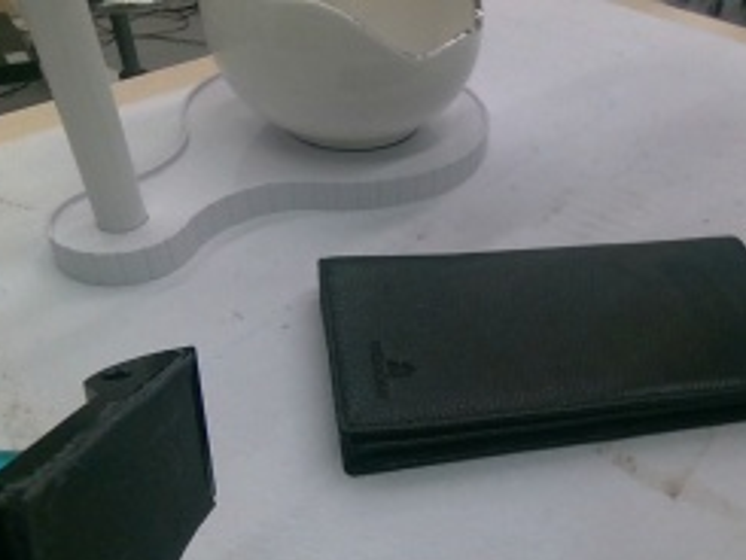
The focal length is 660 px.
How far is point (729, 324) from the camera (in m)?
0.255
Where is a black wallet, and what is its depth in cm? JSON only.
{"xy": [510, 351], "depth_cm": 23.3}
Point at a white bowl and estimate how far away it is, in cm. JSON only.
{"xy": [348, 68], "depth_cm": 28.3}
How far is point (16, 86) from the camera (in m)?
1.757
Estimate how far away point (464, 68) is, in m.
0.321
